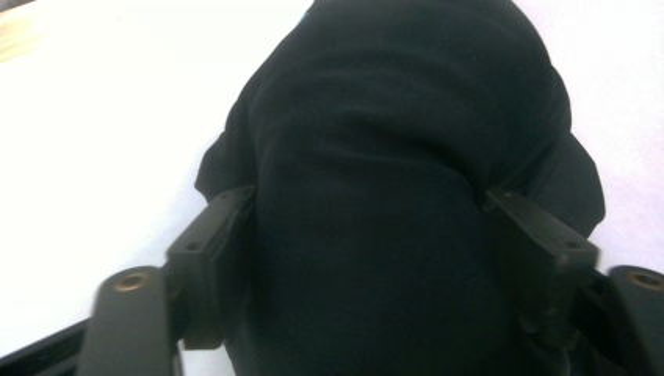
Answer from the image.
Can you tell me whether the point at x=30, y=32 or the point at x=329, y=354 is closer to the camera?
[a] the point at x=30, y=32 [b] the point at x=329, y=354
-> [b]
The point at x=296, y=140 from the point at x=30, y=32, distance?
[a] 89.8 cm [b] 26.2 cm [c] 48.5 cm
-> [b]
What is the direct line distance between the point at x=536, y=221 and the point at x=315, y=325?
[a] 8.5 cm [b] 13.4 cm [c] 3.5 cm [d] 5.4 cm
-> [d]
